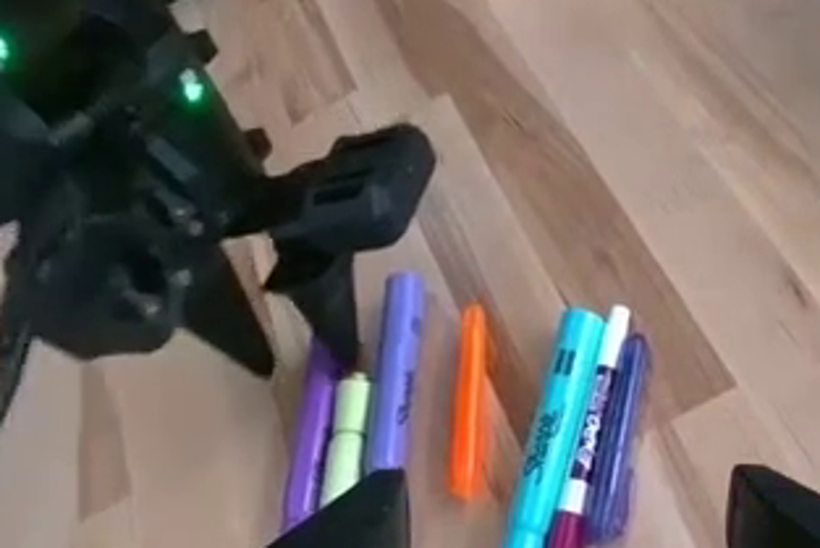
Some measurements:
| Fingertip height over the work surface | 0.211 m |
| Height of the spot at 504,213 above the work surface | 0.000 m |
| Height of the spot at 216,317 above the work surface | 0.053 m |
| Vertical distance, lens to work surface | 0.314 m |
